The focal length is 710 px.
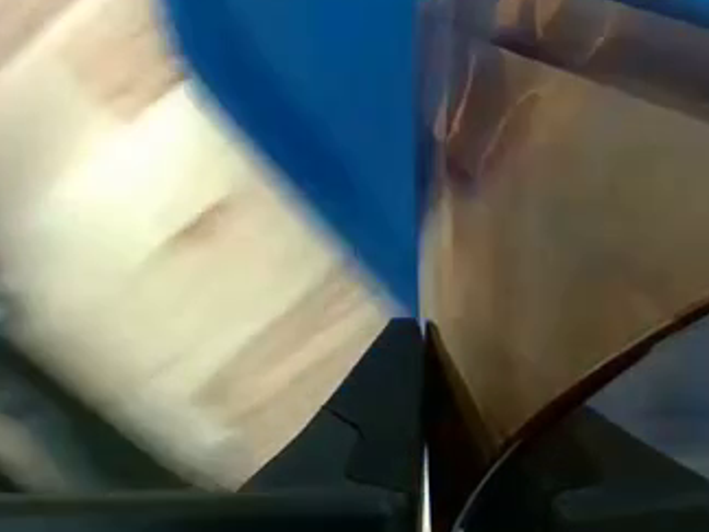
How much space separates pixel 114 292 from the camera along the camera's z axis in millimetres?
305

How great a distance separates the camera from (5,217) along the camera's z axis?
28.5 centimetres

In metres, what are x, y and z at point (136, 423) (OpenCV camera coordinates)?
(-0.102, 0.073, 0.336)

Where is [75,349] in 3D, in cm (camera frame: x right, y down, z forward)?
(-12.3, 3.6, 31.6)

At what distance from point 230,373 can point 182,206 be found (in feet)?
0.276

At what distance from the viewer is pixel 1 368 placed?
29.0 centimetres

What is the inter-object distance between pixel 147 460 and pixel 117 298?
0.085m

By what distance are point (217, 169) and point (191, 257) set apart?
0.135ft

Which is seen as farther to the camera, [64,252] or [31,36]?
[64,252]

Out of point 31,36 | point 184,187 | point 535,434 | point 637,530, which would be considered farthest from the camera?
point 184,187

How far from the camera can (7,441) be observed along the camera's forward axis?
12.77 inches

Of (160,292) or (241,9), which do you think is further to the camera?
(160,292)

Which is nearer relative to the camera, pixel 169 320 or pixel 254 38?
pixel 254 38

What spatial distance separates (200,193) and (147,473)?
0.454 feet

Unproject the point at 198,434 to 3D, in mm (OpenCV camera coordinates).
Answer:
(-75, 80, 344)

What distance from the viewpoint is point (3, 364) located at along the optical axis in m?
0.292

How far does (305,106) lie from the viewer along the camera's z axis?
0.276 metres

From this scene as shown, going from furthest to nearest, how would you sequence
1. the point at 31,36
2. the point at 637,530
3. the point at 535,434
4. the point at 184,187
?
the point at 184,187 > the point at 31,36 > the point at 535,434 > the point at 637,530

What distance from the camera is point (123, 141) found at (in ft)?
0.906

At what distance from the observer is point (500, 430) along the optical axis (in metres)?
0.074

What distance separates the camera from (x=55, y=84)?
0.865 feet

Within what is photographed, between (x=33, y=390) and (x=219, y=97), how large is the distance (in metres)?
0.146

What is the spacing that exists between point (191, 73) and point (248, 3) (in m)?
0.034
